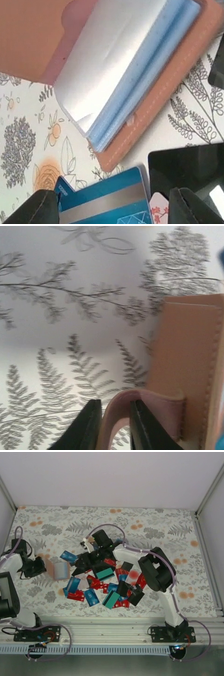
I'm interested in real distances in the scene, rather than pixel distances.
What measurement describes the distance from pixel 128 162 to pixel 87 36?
2.93 inches

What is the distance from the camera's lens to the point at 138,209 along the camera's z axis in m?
0.172

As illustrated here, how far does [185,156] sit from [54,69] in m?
0.093

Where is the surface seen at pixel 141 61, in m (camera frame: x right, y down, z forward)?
(0.014, -0.024, 0.153)

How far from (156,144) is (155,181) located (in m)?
0.018

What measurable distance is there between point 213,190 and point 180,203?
0.207 feet

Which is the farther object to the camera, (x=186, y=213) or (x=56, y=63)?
(x=56, y=63)

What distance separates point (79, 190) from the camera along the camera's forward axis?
0.688 ft

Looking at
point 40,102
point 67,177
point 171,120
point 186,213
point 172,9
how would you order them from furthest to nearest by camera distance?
point 40,102 → point 67,177 → point 171,120 → point 172,9 → point 186,213

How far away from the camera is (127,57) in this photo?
0.156 meters

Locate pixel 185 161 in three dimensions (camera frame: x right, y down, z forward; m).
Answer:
(0.034, 0.023, 0.155)

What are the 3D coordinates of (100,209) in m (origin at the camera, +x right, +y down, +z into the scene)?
(-0.007, 0.056, 0.194)

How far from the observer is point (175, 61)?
15.1 centimetres

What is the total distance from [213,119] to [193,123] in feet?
0.036

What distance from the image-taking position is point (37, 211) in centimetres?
7.8

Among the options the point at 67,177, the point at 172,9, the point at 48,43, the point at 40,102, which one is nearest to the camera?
the point at 172,9

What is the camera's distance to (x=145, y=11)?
0.150 meters

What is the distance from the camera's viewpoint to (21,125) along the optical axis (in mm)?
279

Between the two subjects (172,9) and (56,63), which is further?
(56,63)

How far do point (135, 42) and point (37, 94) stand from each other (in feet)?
0.436

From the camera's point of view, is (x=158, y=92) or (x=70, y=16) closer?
(x=158, y=92)

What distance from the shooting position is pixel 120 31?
6.35 inches

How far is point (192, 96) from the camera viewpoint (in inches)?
6.09
